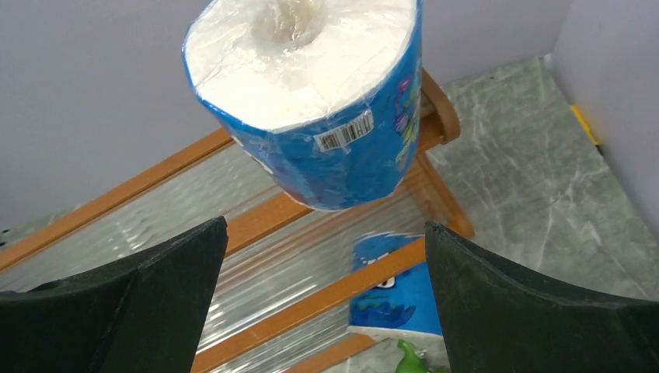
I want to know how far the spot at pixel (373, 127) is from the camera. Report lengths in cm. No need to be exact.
The depth is 14 centimeters.
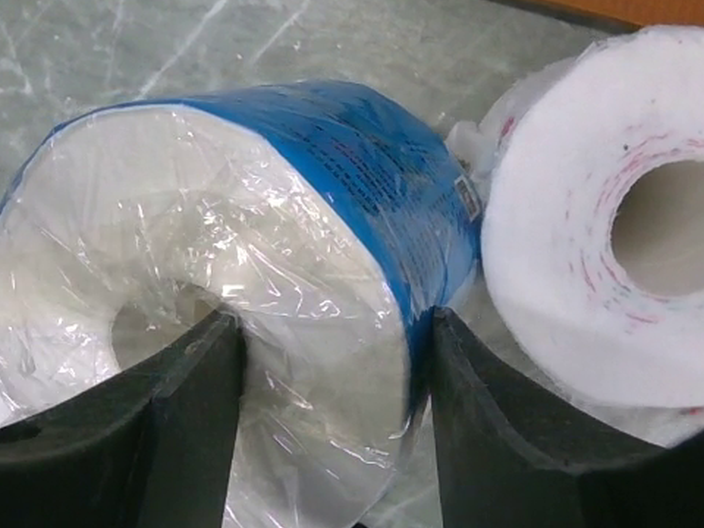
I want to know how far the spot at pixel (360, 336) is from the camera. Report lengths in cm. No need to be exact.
The depth is 13 centimeters.
